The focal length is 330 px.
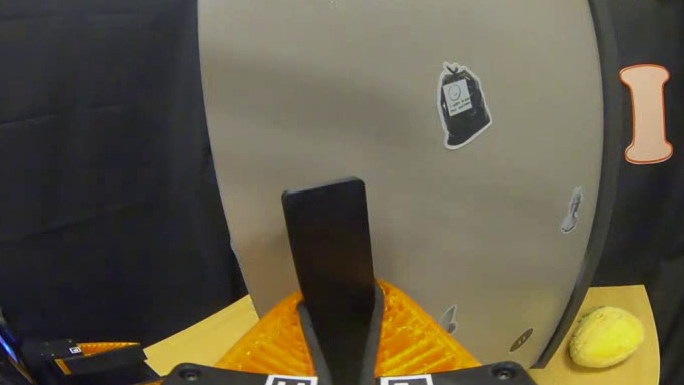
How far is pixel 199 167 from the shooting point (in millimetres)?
1075

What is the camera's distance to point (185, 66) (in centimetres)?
97.3

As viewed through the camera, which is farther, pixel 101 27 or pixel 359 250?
pixel 101 27

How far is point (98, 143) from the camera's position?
31.68 inches

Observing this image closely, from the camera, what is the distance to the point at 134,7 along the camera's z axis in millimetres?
761

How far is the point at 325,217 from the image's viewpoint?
0.122m

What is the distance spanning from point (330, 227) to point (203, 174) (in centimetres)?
108.8

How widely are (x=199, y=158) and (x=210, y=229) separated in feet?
0.978

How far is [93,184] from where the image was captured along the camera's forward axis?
0.811 metres

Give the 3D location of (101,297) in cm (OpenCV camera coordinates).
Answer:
(-83.8, 45.4, 84.0)

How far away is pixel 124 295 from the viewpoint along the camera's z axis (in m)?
0.903

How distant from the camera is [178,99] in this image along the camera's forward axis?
3.217ft

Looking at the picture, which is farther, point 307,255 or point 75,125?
point 75,125

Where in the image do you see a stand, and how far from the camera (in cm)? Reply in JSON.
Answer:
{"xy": [332, 246], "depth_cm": 12.4}

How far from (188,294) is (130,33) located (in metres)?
1.093

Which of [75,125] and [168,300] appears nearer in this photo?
[75,125]

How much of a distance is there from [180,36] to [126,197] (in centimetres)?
67.4

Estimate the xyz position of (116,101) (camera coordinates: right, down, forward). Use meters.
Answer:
(-0.744, -0.307, 0.821)
